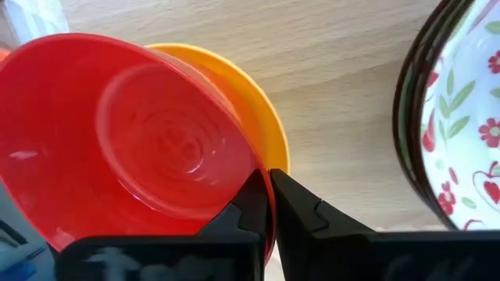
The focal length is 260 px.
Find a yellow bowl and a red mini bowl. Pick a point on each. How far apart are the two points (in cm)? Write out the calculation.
Yellow bowl: at (250, 102), depth ≈ 16.2 cm
Red mini bowl: at (133, 133), depth ≈ 13.9 cm
Gap across the image ≈ 6.7 cm
Depth gap = 16.2 - 13.9 = 2.3 cm
Total distance = √(gap across the image² + depth gap²) = √(6.7² + 2.3²) = 7.1 cm
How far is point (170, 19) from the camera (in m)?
0.160
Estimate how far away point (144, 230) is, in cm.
13.8
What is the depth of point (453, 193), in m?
0.089
